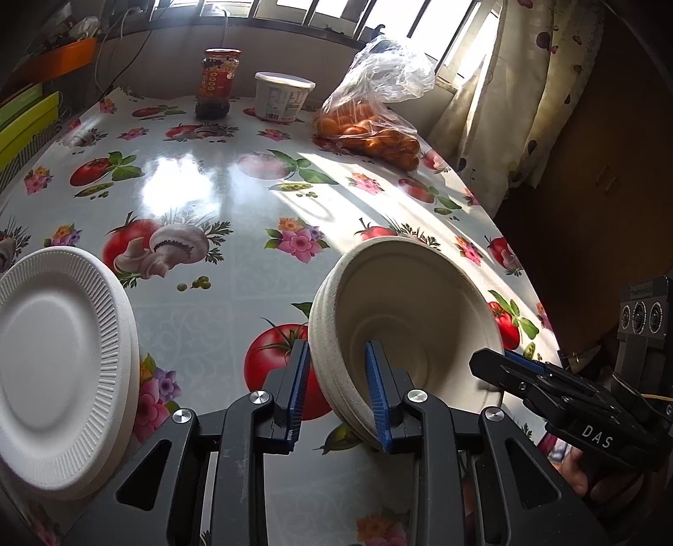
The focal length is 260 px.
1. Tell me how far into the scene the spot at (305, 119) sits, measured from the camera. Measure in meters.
Around 0.48 m.
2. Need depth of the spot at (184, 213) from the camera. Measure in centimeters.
Around 21 cm.
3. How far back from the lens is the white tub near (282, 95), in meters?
Around 0.37 m.
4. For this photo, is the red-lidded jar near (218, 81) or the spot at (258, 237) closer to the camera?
The spot at (258, 237).
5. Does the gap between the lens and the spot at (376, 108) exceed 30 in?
No.
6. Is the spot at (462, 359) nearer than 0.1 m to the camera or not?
No.
